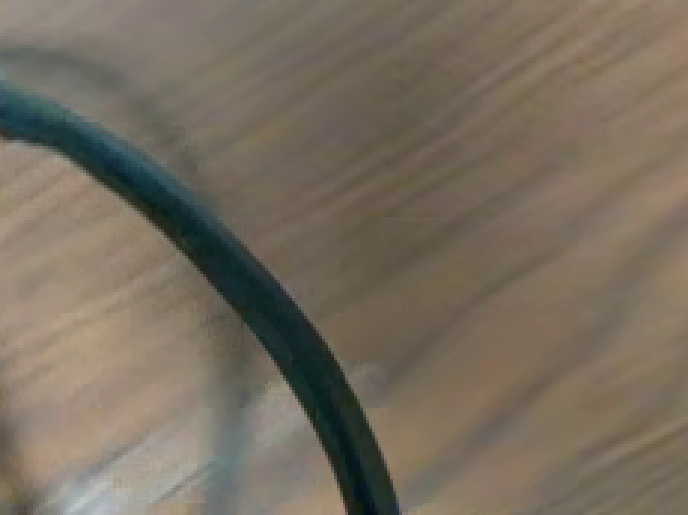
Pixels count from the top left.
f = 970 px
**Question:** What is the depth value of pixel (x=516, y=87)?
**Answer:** 25 centimetres

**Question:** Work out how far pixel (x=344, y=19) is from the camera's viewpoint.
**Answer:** 26 centimetres

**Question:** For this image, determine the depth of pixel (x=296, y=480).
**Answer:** 22 centimetres

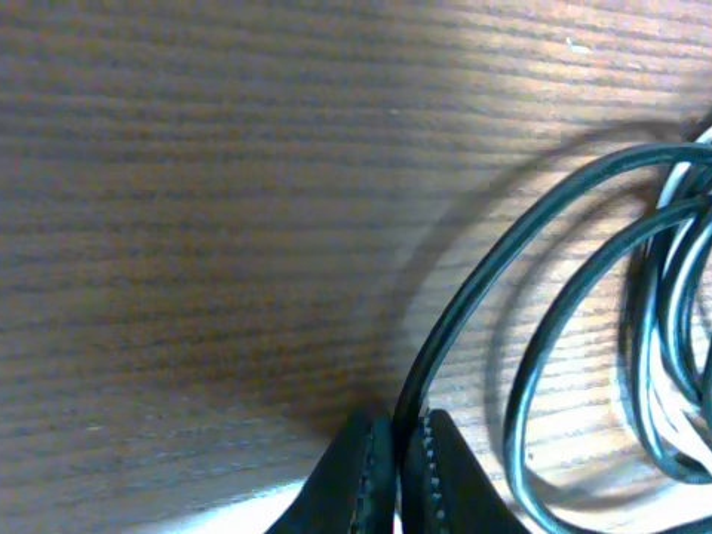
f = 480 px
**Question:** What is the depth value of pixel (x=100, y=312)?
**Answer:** 8 centimetres

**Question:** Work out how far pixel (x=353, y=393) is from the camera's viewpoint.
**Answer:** 10 centimetres

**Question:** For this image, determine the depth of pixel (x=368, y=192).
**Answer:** 9 centimetres

